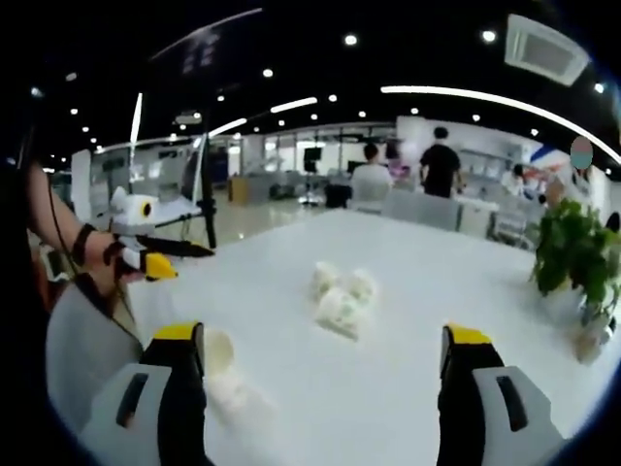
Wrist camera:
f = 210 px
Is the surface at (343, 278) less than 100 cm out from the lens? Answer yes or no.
yes
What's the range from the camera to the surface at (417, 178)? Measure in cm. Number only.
284
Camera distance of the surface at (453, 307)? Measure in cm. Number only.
38
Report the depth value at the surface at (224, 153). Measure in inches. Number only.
207
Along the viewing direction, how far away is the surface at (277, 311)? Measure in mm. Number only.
383
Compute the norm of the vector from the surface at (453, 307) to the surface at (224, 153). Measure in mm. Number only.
6340
